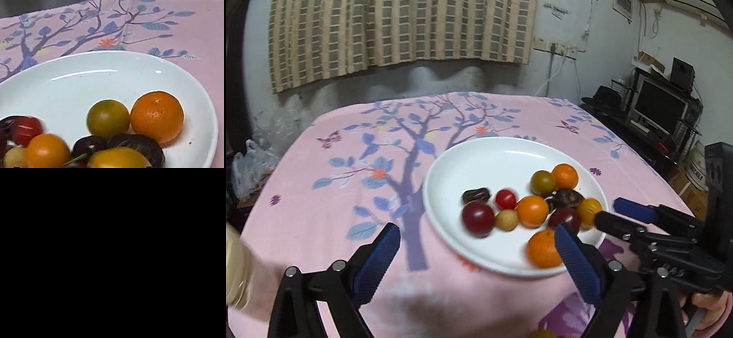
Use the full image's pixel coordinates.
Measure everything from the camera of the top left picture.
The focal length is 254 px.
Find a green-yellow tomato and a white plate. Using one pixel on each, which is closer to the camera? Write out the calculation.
Green-yellow tomato: at (108, 118), depth ~ 20.8 cm
White plate: at (66, 92), depth ~ 30.2 cm
Comparison: 20.8 < 30.2
Answer: green-yellow tomato
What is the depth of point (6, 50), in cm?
46.2
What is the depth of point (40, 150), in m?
0.191
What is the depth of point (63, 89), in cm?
30.6
